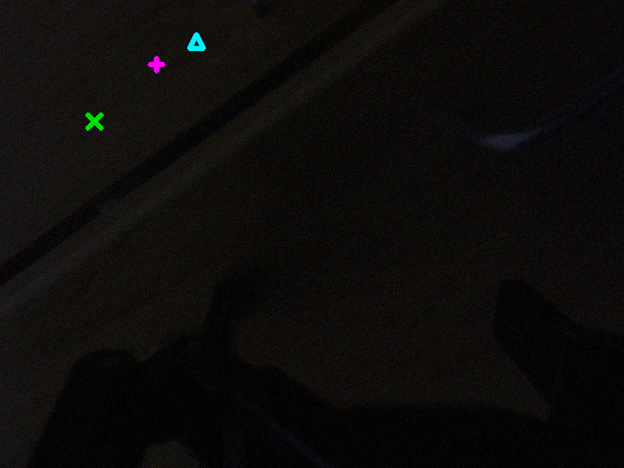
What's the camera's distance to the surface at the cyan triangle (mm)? 334mm.
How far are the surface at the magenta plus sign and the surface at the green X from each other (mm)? 62mm.
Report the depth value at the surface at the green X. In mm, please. 337mm.
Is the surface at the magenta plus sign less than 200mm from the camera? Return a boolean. False
